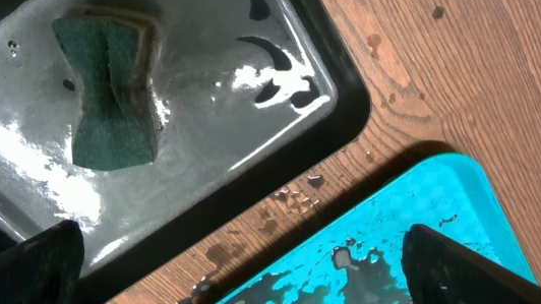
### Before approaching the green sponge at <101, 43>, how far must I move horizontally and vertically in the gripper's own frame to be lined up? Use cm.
7.6 cm to the left, then 3.2 cm up

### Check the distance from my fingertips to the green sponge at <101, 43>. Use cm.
13.6 cm

